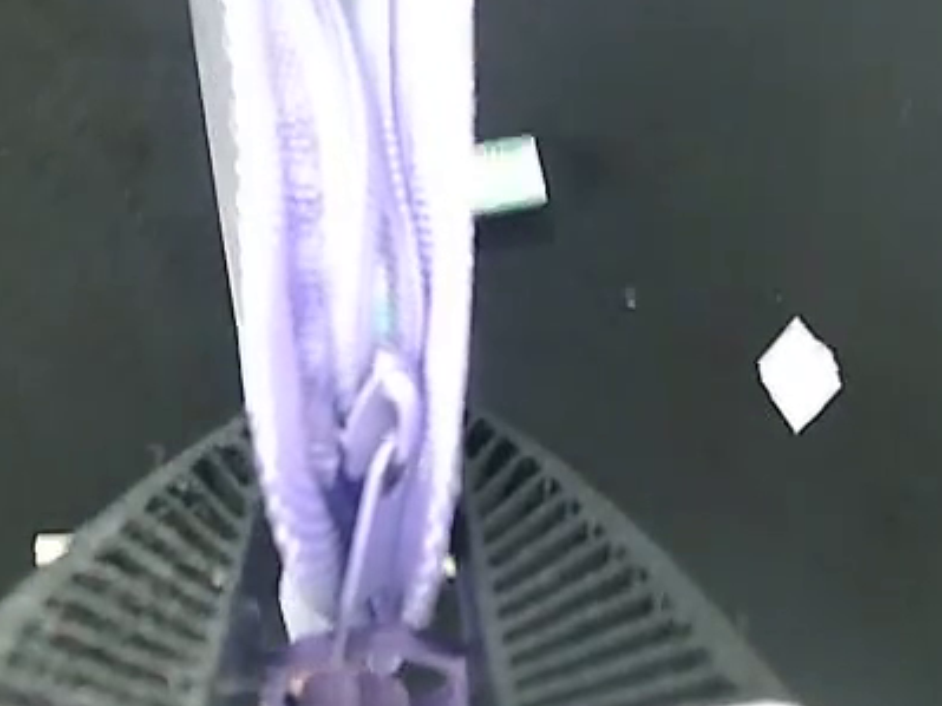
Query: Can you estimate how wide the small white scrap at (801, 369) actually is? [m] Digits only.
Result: 0.024
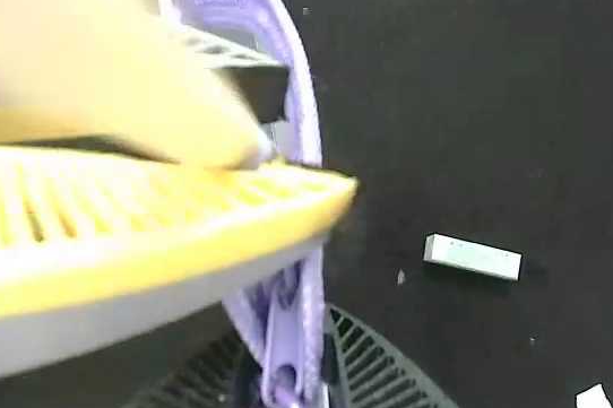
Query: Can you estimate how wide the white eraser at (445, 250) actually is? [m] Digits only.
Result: 0.019
